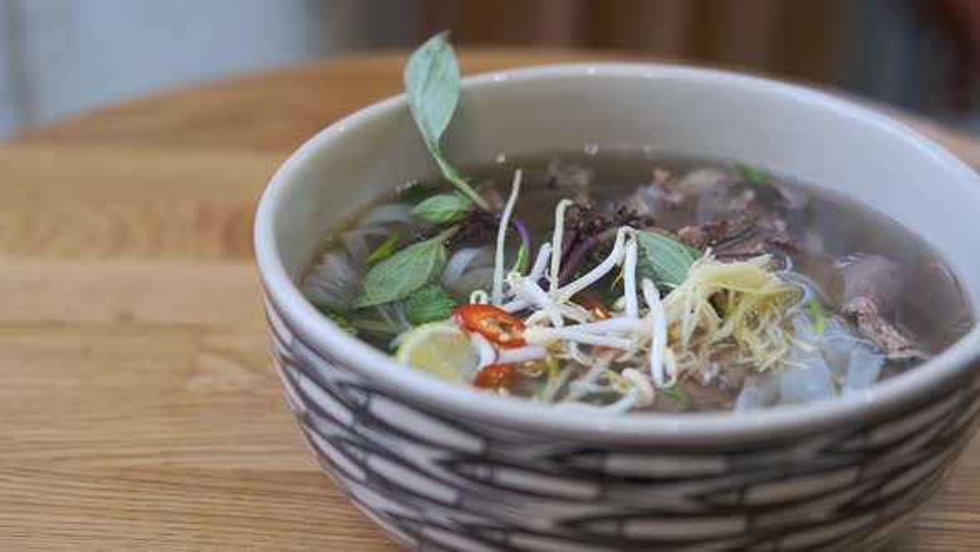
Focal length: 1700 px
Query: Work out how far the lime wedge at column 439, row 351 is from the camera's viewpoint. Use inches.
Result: 16.6 in
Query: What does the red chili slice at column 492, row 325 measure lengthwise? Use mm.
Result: 20 mm
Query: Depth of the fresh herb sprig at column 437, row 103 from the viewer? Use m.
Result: 0.506 m
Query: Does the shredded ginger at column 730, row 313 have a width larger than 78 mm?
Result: no
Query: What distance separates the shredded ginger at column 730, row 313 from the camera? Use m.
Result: 0.445 m
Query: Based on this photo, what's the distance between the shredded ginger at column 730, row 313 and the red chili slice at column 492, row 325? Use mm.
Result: 63 mm
